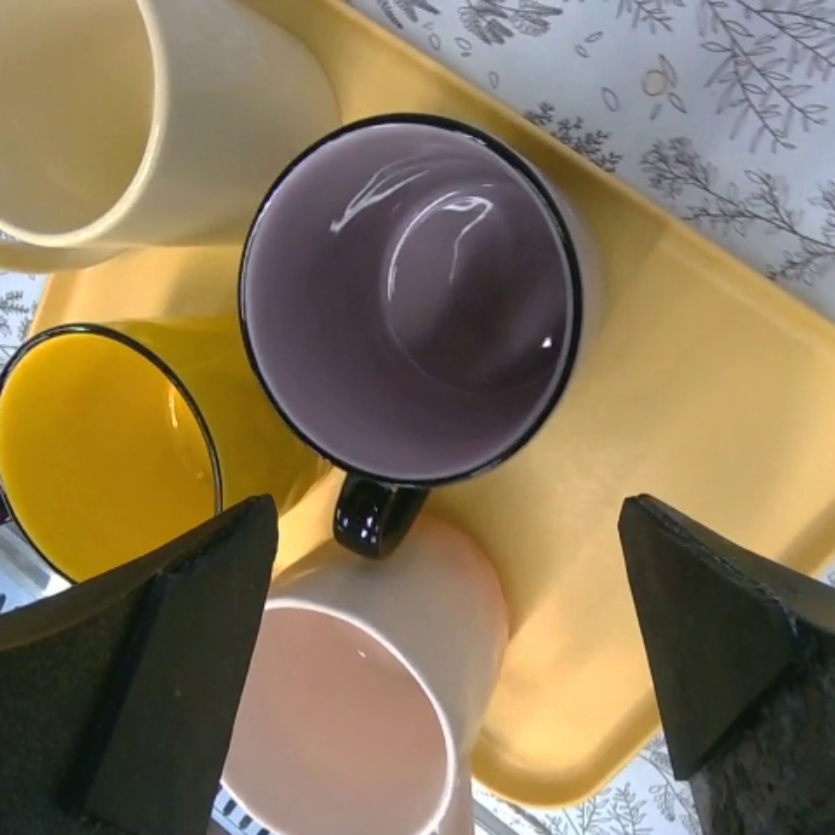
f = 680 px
Q: how far the grey-purple cup at (x=413, y=282) from gripper fingers
(1) 12 centimetres
(2) 23 centimetres
A: (1) 12 centimetres
Q: What distance separates the yellow tray at (x=721, y=400) from the camera?
(1) 89 centimetres
(2) 56 centimetres
(3) 36 centimetres
(4) 23 centimetres
A: (4) 23 centimetres
Q: Should the hand be moved left or right to match up with the yellow tray at (x=721, y=400)?
(1) left
(2) right
A: (2) right
